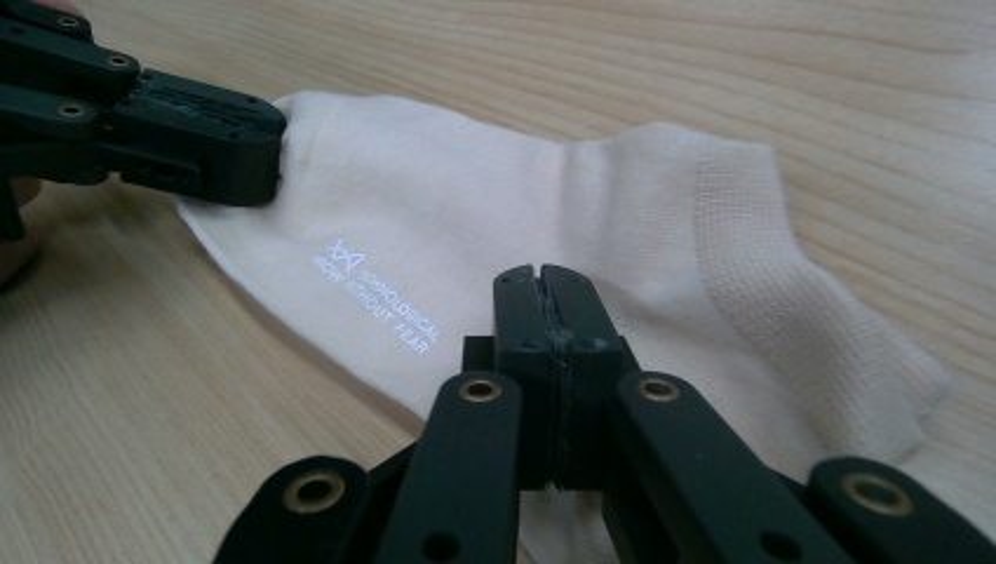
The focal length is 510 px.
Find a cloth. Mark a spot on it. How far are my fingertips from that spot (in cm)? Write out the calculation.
Where the fingertips would meet: at (537, 311), depth ≈ 11.2 cm
Cloth: at (431, 198), depth ≈ 13.6 cm
Ahead = object depth - fingertip depth = 13.6 - 11.2 = 2.4 cm
Right of the fingertips ≈ -2.6 cm
Down from the fingertips ≈ -2.9 cm
Total distance = √(ahead² + right² + down²) = √(2.4² + (-2.6)² + (-2.9)²) = 4.6 cm
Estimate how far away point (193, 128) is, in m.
0.136
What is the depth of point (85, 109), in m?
0.128
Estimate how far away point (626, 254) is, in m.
0.109
